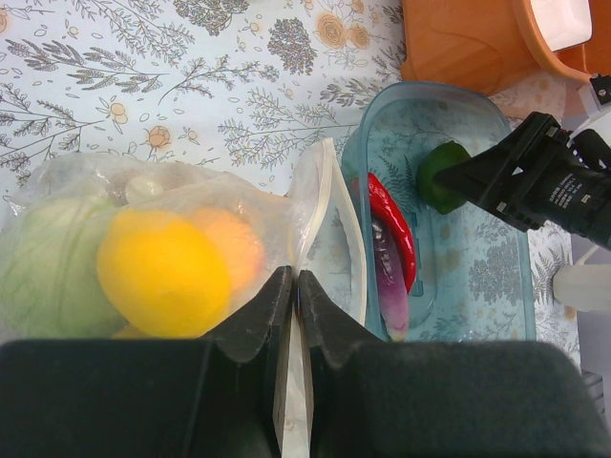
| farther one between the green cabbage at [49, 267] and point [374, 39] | point [374, 39] |
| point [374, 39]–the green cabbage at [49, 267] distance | 17 inches |
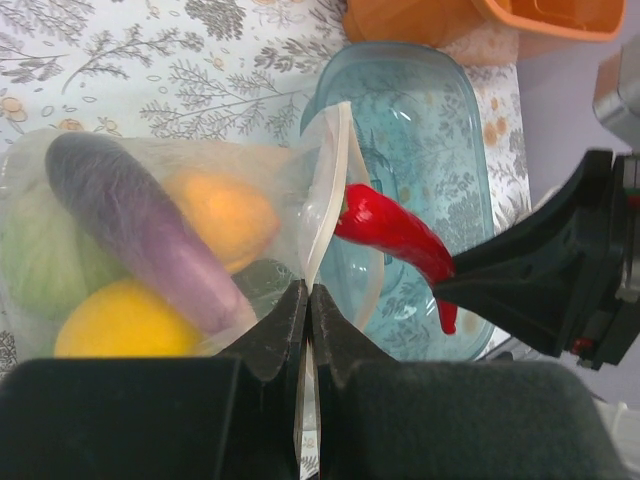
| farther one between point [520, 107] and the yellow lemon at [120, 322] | point [520, 107] |
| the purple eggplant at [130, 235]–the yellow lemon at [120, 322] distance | 2 inches |
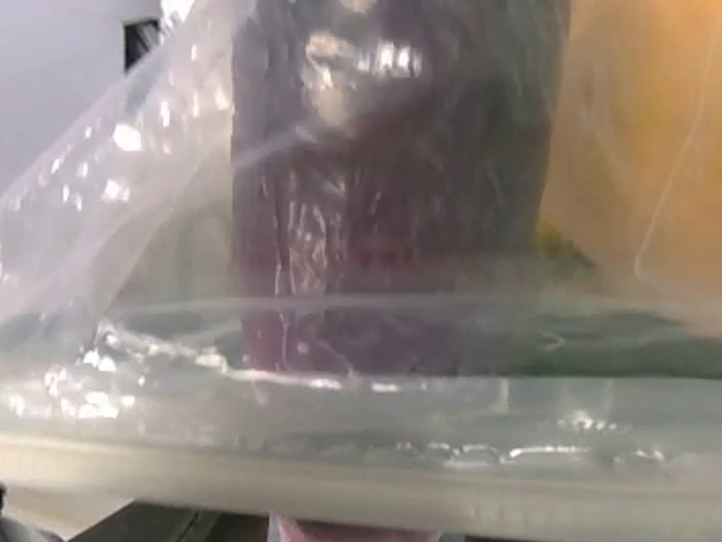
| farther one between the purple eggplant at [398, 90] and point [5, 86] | point [5, 86] |
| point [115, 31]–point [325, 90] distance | 24 inches |
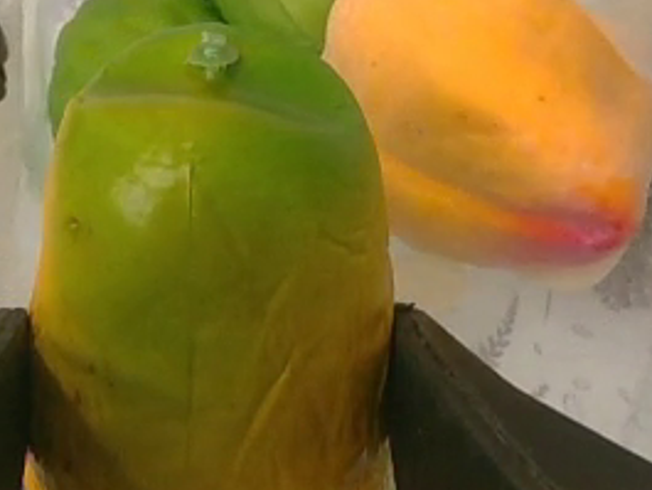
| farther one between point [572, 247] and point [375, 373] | point [572, 247] |
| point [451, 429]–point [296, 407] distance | 1 inch |
